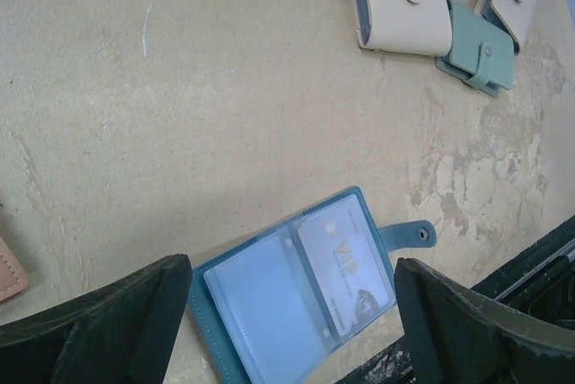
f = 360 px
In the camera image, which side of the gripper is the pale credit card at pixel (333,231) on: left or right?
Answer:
right
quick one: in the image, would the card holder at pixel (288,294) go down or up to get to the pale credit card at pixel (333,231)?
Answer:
up
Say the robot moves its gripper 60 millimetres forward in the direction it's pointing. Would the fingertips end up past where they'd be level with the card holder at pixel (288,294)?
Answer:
yes
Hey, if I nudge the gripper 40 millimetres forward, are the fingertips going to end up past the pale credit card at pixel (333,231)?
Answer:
no
